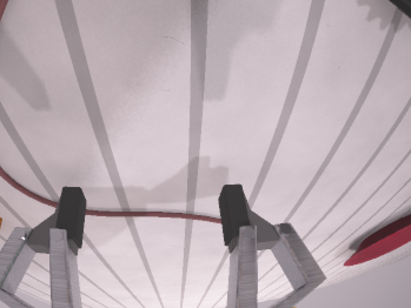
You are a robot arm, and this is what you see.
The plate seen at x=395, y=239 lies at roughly 16 inches from the camera.
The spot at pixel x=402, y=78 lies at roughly 5 inches from the camera.
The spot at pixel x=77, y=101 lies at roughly 4 inches from the camera.
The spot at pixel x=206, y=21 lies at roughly 3 inches from the camera.
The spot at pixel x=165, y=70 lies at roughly 4 inches from the camera.
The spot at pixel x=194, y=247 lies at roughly 10 inches from the camera.
